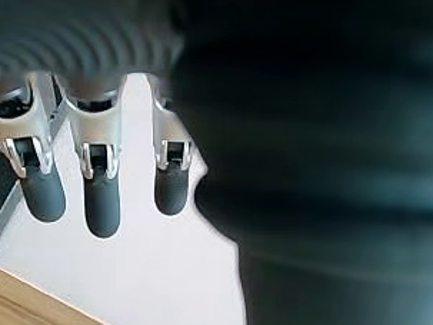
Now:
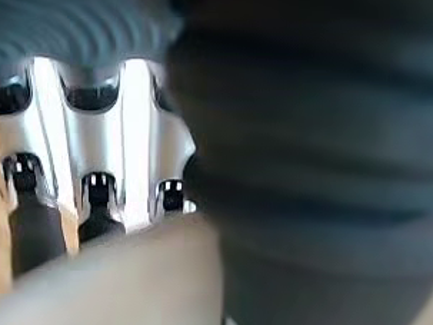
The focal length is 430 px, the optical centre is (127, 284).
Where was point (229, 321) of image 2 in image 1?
on the gripper
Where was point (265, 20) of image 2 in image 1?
on the gripper
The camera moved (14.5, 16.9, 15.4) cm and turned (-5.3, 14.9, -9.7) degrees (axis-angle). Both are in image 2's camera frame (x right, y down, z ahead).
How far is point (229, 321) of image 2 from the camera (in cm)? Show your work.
In image 1: it moves with the camera, so can't triangulate
Estimated depth ≈ 6.0 cm
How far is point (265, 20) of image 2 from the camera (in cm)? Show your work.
In image 1: it moves with the camera, so can't triangulate
Estimated depth ≈ 3.8 cm
